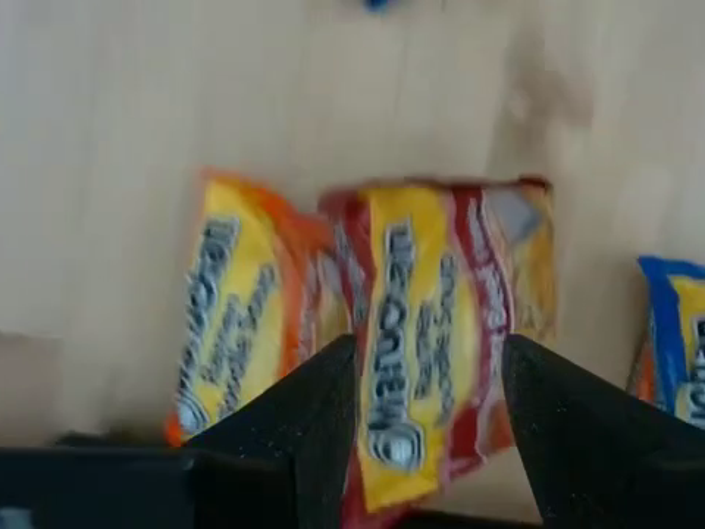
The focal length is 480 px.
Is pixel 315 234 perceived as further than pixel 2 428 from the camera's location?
No

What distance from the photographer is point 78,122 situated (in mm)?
232

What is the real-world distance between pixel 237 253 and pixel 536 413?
5.62 inches

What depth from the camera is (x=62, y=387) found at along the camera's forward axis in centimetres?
24.5

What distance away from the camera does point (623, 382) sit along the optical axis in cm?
24.3

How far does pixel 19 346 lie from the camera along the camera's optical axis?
0.243 m

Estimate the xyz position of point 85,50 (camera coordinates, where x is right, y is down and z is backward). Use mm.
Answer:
(-123, -99, -228)

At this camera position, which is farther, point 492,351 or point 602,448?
point 492,351

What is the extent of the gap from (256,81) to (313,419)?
0.653 feet

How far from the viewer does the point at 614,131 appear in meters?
0.230

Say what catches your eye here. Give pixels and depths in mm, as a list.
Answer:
- red-maroon packet [423, 272]: 181 mm
- orange packet [241, 331]: 198 mm

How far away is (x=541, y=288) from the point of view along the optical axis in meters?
0.207

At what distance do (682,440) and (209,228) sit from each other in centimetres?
17.7

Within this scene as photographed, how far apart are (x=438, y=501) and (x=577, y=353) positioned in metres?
0.109

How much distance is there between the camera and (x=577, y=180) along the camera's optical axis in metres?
0.233

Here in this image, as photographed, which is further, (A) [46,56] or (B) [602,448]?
(A) [46,56]

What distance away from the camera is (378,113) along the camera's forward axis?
230 millimetres

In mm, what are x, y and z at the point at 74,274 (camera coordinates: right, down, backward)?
(-135, 5, -239)
